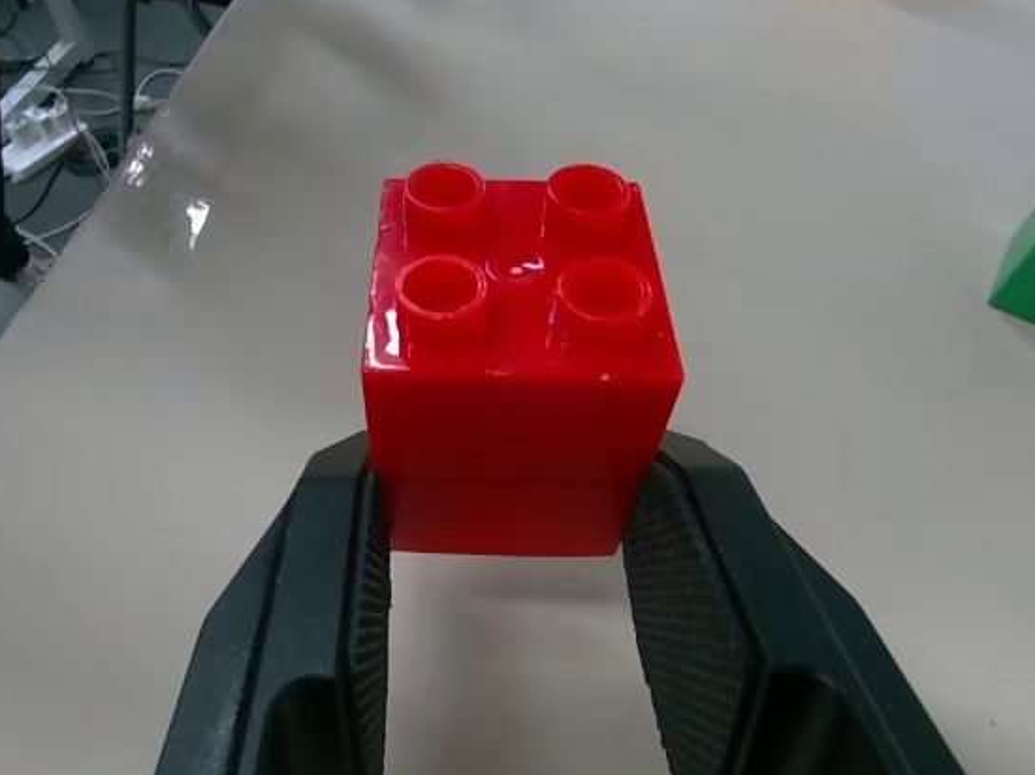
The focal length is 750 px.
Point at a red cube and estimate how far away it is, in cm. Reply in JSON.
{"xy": [522, 371], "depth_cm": 7.2}
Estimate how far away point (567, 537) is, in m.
0.09
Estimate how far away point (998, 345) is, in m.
0.15
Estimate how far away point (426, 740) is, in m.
0.09
